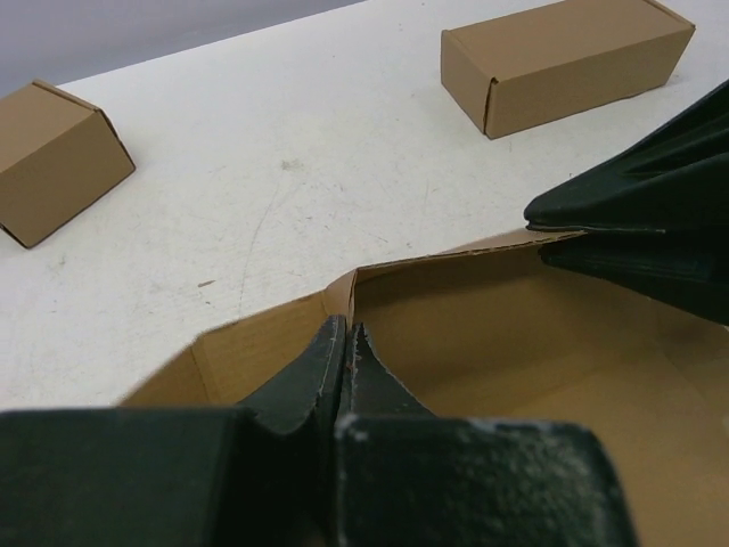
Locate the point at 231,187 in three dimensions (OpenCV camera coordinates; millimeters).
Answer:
(-109, -76, 375)

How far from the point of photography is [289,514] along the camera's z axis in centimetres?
5.8

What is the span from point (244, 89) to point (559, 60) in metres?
0.302

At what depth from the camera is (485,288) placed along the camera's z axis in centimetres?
20.2

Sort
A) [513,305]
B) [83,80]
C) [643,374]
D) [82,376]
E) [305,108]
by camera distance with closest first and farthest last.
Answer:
[513,305]
[643,374]
[82,376]
[305,108]
[83,80]

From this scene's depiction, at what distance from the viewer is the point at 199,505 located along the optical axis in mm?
30

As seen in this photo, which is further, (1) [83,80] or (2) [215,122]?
(1) [83,80]

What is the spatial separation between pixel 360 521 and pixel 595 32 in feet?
1.468

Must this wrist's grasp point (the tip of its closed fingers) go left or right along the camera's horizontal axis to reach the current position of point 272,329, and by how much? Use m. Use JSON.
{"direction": "left", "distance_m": 0.035}

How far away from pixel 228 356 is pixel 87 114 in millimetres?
277

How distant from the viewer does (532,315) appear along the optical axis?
0.700ft

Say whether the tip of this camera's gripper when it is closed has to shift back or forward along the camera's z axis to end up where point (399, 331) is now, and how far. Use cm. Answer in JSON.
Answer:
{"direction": "forward", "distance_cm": 5.1}

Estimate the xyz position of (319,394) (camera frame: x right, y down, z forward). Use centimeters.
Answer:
(-0.8, 2.2, 8.5)

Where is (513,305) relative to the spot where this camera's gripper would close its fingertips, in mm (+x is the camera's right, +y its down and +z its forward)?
(75, -4, 60)

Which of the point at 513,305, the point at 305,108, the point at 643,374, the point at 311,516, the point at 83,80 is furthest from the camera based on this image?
the point at 83,80

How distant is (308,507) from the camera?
6.2cm

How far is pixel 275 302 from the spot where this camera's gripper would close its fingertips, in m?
0.161

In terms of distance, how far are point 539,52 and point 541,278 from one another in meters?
0.243

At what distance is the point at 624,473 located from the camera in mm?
220

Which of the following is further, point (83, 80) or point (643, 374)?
point (83, 80)

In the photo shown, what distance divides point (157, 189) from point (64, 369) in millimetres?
167

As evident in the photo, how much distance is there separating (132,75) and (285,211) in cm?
31.2

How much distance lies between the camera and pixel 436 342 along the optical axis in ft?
0.677

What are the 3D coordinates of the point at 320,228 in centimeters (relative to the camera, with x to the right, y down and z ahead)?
(-3.1, -3.8, 33.8)

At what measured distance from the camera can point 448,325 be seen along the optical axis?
20.4 centimetres

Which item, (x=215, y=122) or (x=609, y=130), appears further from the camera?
(x=215, y=122)

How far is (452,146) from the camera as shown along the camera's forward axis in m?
0.378
